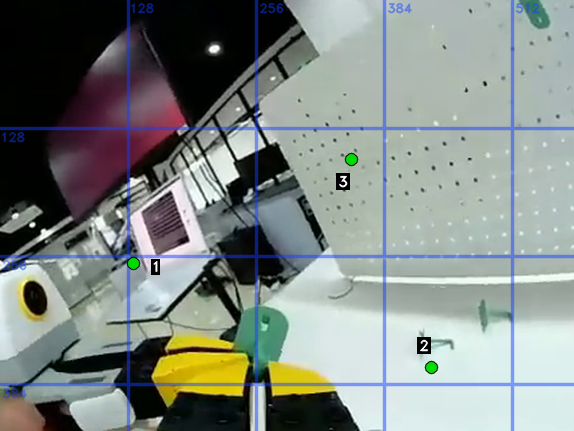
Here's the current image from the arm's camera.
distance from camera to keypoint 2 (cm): 25.7
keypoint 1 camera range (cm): 358.9
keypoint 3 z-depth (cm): 40.5
